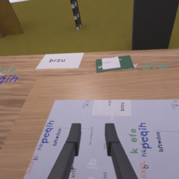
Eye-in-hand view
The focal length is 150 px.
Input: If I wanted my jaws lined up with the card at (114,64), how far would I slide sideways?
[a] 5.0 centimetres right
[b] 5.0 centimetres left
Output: [a] 5.0 centimetres right
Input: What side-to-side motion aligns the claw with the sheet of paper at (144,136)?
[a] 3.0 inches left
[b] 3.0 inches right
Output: [b] 3.0 inches right
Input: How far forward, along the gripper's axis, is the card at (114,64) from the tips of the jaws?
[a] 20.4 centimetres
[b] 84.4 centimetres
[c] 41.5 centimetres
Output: [a] 20.4 centimetres
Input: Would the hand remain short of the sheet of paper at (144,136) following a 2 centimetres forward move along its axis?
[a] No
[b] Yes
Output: [b] Yes
